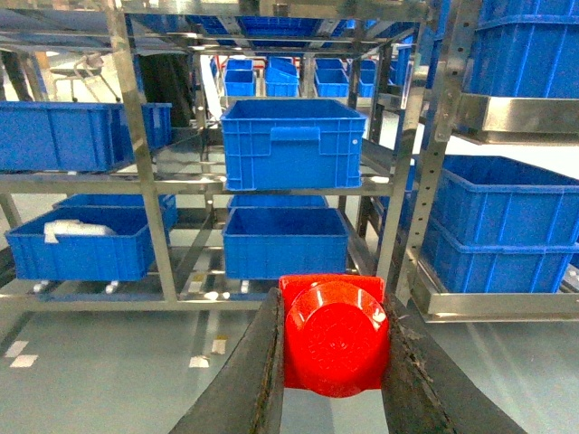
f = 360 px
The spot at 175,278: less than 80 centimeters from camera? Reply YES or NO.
NO
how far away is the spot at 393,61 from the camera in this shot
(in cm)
Looks like 147.4 centimeters.
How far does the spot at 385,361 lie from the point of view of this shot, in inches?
I'd estimate 3.4 inches.
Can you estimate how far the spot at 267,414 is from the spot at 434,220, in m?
1.182 meters or so.
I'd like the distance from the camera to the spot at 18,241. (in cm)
Looks like 117.4 centimeters.
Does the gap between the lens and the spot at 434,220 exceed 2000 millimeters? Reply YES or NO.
NO
